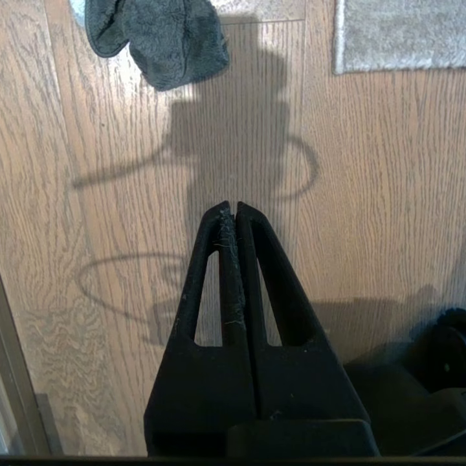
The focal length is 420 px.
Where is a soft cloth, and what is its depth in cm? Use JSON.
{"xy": [169, 28], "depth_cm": 35.3}
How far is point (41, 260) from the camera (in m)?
0.52
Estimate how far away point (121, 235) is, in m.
0.51
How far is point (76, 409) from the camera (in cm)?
62.1
